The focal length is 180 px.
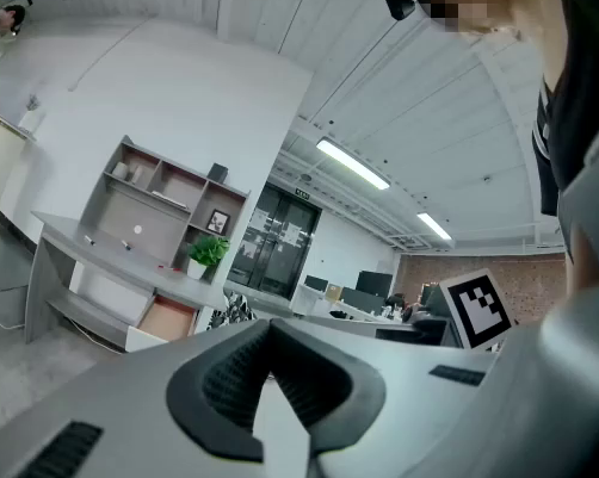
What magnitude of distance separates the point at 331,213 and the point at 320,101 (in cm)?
287.9

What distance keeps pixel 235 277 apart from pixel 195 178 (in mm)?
2922

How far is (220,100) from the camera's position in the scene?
1.04 m

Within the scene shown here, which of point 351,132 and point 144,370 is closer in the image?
point 144,370

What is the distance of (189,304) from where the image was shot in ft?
2.03

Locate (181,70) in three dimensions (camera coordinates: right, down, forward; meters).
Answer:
(-0.881, -1.356, 0.892)

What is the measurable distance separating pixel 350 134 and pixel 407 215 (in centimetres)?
233.3

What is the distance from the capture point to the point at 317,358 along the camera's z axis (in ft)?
0.23

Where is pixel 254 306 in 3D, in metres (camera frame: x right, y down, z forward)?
(-0.806, 1.291, 3.216)

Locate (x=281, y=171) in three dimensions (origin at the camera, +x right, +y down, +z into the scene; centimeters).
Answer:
(-34.9, -137.8, 348.1)

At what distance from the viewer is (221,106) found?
1.04 metres

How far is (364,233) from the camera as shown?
4916mm

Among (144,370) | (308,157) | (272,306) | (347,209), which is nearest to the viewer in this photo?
(144,370)

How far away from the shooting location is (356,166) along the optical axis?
216.2 cm

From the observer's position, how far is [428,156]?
209.7 centimetres

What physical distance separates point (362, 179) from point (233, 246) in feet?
9.01

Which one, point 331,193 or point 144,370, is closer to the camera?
point 144,370

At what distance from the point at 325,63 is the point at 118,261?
227.1cm

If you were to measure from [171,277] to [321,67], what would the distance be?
2.22 m

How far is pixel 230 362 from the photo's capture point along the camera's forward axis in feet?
0.22

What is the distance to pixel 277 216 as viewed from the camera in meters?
3.92

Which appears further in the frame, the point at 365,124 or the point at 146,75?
the point at 365,124

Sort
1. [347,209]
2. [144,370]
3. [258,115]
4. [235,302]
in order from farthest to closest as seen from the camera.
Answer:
1. [347,209]
2. [235,302]
3. [258,115]
4. [144,370]
